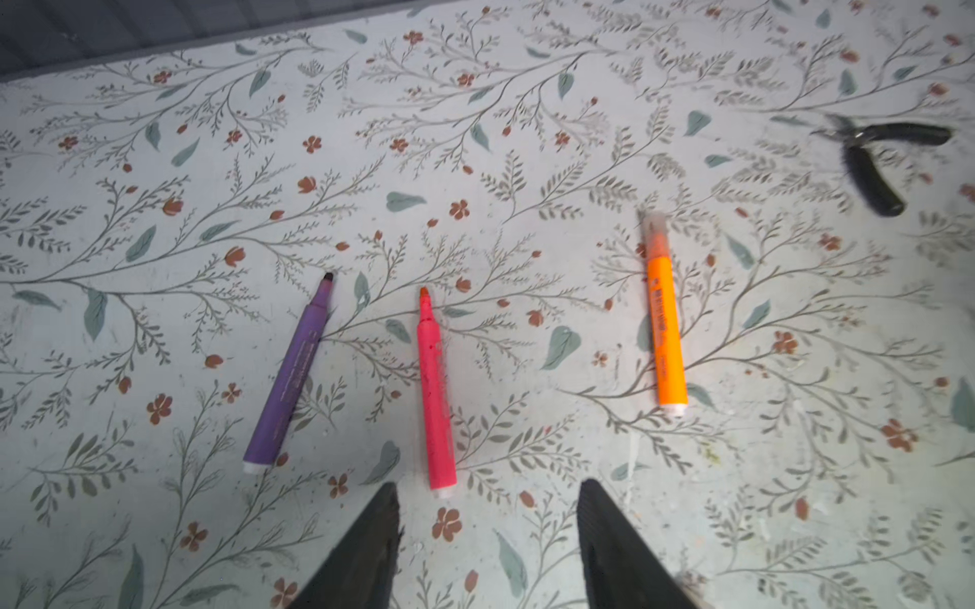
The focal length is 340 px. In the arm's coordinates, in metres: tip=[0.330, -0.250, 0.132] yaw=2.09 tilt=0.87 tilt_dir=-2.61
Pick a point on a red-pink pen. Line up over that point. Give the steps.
Red-pink pen: at (435, 389)
Where the gripper would land: (488, 479)
Error right in the picture ~ -0.032 m
Error up in the picture ~ 0.047 m
Picture right, in the arm's axes = (cos(yaw), sin(yaw)) = (cos(2.09), sin(2.09)) = (-0.496, 0.868)
Picture up, in the arm's axes = (-sin(yaw), cos(yaw)) = (-0.868, -0.496)
Move = error right * picture right + error up * picture up = -0.032 * (-0.496, 0.868) + 0.047 * (-0.868, -0.496) = (-0.025, -0.051) m
New position = tip + move = (0.330, -0.250) + (-0.025, -0.051) = (0.305, -0.301) m
Length of the move = sqrt((-0.025)**2 + (-0.051)**2) = 0.057 m
Already lined up (within 0.02 m)? 0.057 >= 0.02, so no
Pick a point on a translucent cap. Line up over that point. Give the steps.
Translucent cap: at (653, 227)
Where the gripper would land: (488, 479)
Error right in the picture ~ 0.121 m
Error up in the picture ~ 0.153 m
Picture right, in the arm's axes = (cos(yaw), sin(yaw)) = (cos(2.09), sin(2.09)) = (-0.496, 0.868)
Picture up, in the arm's axes = (-sin(yaw), cos(yaw)) = (-0.868, -0.496)
Move = error right * picture right + error up * picture up = 0.121 * (-0.496, 0.868) + 0.153 * (-0.868, -0.496) = (-0.193, 0.029) m
New position = tip + move = (0.330, -0.250) + (-0.193, 0.029) = (0.137, -0.221) m
Length of the move = sqrt((-0.193)**2 + 0.029**2) = 0.195 m
Already lined up (within 0.02 m)? 0.195 >= 0.02, so no
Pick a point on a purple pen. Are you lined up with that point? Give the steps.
Purple pen: at (290, 369)
Where the gripper would land: (488, 479)
Error right in the picture ~ -0.124 m
Error up in the picture ~ 0.061 m
Picture right, in the arm's axes = (cos(yaw), sin(yaw)) = (cos(2.09), sin(2.09)) = (-0.496, 0.868)
Picture up, in the arm's axes = (-sin(yaw), cos(yaw)) = (-0.868, -0.496)
Move = error right * picture right + error up * picture up = -0.124 * (-0.496, 0.868) + 0.061 * (-0.868, -0.496) = (0.009, -0.138) m
New position = tip + move = (0.330, -0.250) + (0.009, -0.138) = (0.339, -0.388) m
Length of the move = sqrt(0.009**2 + (-0.138)**2) = 0.138 m
Lined up (within 0.02 m)? 0.138 >= 0.02, so no
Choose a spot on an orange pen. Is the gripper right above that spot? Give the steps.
Orange pen: at (666, 326)
Where the gripper would land: (488, 479)
Error right in the picture ~ 0.115 m
Error up in the picture ~ 0.083 m
Picture right, in the arm's axes = (cos(yaw), sin(yaw)) = (cos(2.09), sin(2.09)) = (-0.496, 0.868)
Picture up, in the arm's axes = (-sin(yaw), cos(yaw)) = (-0.868, -0.496)
Move = error right * picture right + error up * picture up = 0.115 * (-0.496, 0.868) + 0.083 * (-0.868, -0.496) = (-0.129, 0.059) m
New position = tip + move = (0.330, -0.250) + (-0.129, 0.059) = (0.201, -0.191) m
Length of the move = sqrt((-0.129)**2 + 0.059**2) = 0.142 m
Lined up (within 0.02 m)? 0.142 >= 0.02, so no
